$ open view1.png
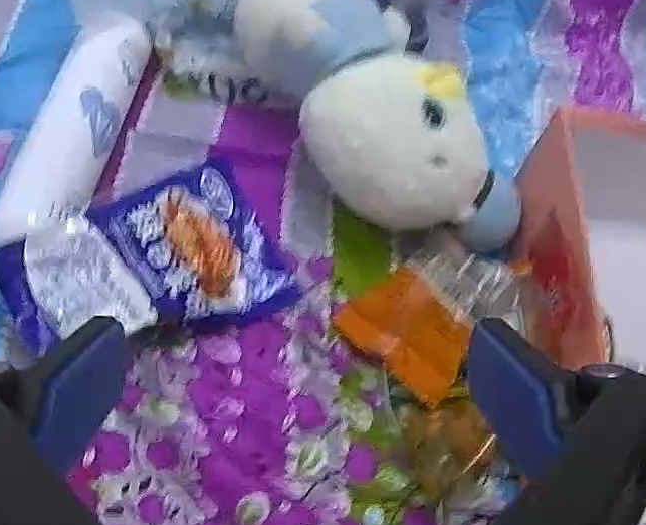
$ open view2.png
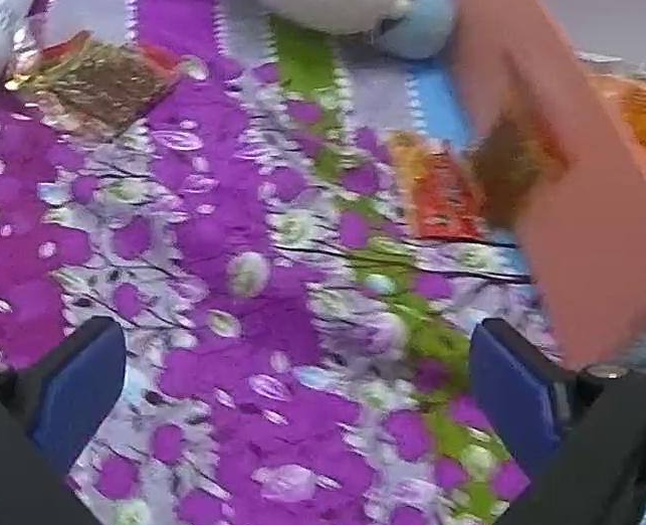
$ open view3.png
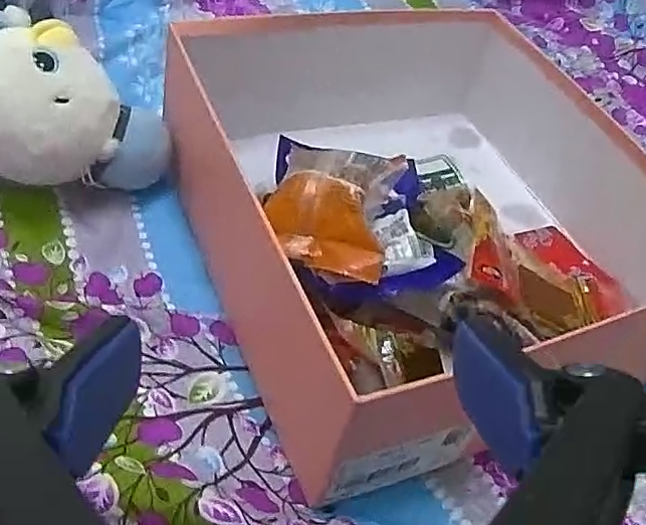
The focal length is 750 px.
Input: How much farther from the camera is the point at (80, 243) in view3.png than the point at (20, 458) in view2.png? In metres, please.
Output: 0.438
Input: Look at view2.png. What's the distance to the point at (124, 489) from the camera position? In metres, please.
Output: 0.297
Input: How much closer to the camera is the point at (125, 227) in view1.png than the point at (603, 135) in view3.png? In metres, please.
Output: 0.092
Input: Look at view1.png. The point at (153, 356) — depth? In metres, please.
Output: 0.465
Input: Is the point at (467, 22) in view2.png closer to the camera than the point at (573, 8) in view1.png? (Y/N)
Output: Y
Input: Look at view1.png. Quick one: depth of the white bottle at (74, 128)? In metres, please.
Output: 0.481
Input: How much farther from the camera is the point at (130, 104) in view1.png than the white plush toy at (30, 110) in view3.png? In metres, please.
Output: 0.071
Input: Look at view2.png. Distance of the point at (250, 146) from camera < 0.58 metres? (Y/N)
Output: Y
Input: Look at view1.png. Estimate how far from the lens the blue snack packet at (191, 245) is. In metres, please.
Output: 0.484
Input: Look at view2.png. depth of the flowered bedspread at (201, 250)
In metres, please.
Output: 0.370
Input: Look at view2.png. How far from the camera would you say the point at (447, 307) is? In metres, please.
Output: 0.404
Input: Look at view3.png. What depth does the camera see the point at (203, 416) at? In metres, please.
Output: 0.442
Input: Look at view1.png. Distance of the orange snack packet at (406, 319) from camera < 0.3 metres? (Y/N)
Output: N
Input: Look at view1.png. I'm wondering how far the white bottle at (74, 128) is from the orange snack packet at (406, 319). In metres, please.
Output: 0.254
